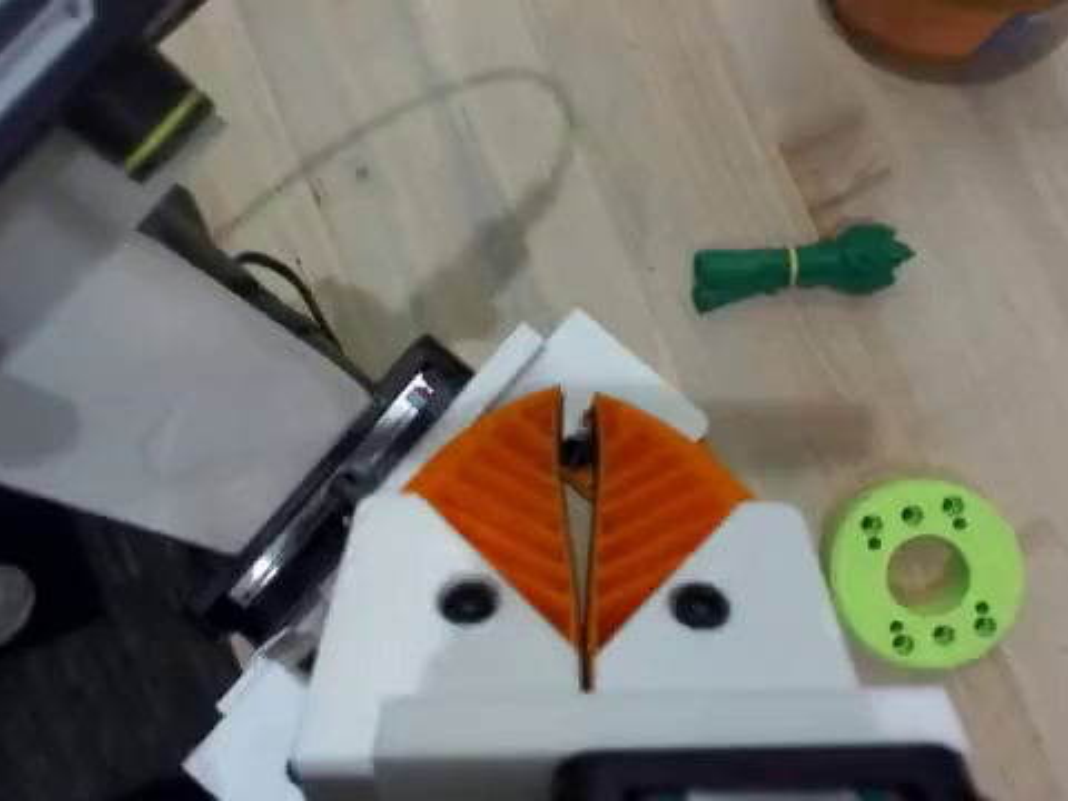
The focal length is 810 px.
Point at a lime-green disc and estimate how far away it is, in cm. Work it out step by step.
Pixel: (935, 630)
Endpoints: (924, 479), (924, 668)
Size in the image = 668 − 479 = 189 px
Actual size ≈ 8.8 cm
Depth = focal length × actual size ÷ size in the image = 810 × 8.8 ÷ 189 = 37.7 cm
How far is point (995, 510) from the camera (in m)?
0.38
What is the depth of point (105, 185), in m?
0.14
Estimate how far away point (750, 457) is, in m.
0.40
